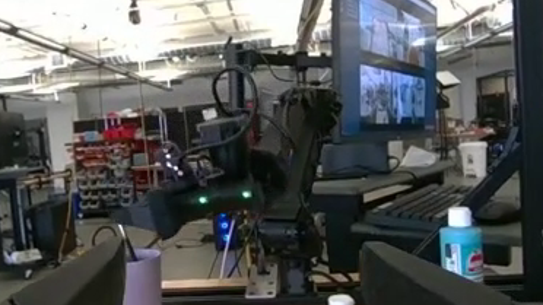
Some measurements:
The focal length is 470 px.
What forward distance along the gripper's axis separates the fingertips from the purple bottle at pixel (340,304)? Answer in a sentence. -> That'd be 12.3 inches.
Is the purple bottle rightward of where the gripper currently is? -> Yes.
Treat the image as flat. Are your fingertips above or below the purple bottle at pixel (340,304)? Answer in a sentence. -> The fingertips appear above the purple bottle at pixel (340,304) in the image.
